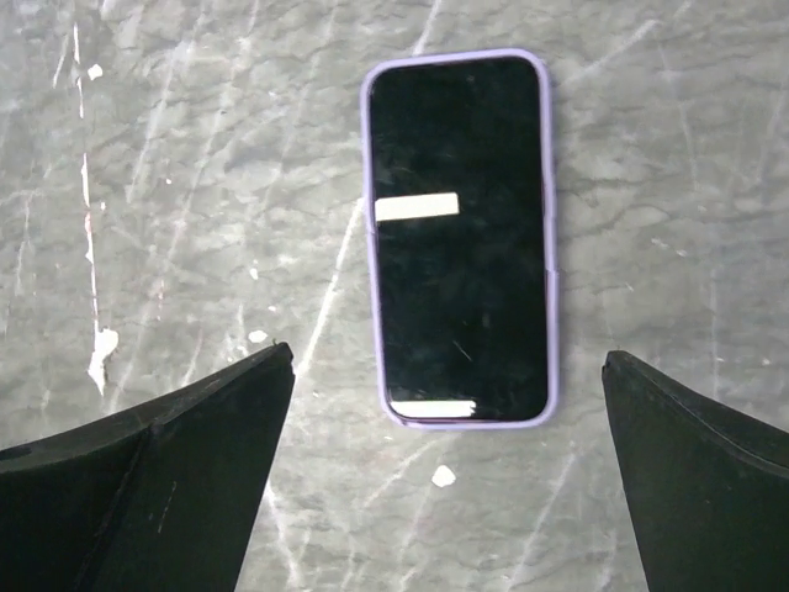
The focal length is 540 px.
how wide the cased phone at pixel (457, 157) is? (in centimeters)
7.6 centimeters.
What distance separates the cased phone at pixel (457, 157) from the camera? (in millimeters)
215 millimeters.
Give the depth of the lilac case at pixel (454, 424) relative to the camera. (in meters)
0.225 meters.
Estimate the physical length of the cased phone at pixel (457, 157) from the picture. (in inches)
6.0 inches.
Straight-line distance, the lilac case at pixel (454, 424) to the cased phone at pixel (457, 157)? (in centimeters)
11.0 centimeters.
